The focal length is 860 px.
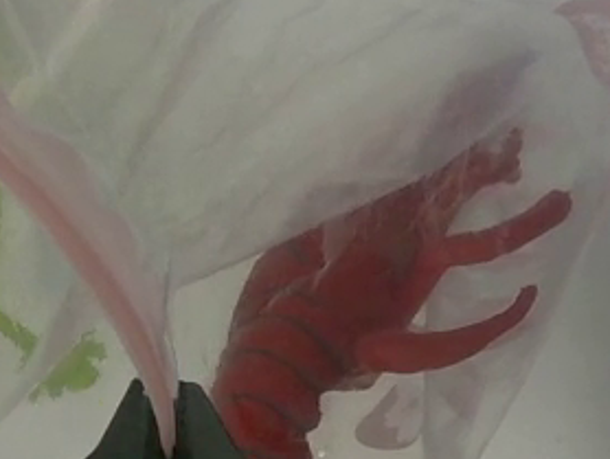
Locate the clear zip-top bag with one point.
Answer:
(345, 106)

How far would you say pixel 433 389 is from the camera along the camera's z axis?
0.410 metres

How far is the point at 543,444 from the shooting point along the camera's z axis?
1.239 ft

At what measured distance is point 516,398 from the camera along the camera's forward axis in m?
0.384

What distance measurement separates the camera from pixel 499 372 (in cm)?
39.0

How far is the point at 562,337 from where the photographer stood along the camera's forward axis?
0.383m

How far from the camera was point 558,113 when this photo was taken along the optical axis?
0.411 metres

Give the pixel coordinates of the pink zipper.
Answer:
(18, 172)

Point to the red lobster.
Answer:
[345,332]

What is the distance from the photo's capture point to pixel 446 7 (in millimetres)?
433
